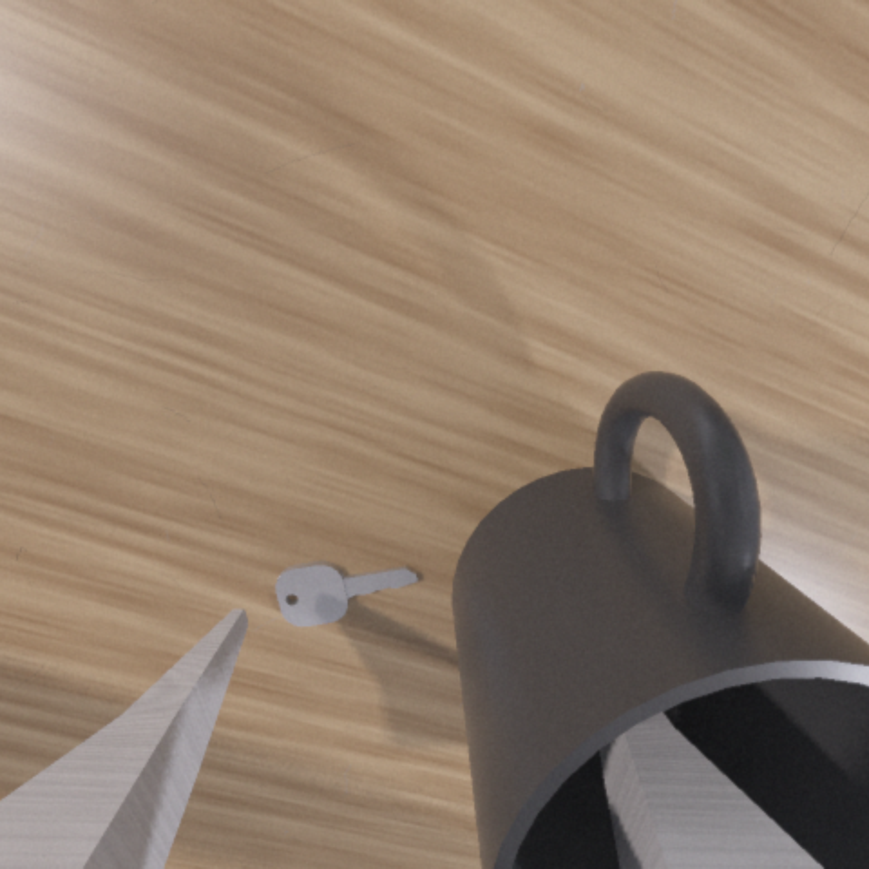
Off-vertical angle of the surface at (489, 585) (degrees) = 0
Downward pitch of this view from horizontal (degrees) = 75
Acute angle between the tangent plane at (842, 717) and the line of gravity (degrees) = 0
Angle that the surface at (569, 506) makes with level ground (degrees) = 90
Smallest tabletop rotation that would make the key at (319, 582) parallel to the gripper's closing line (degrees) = 9
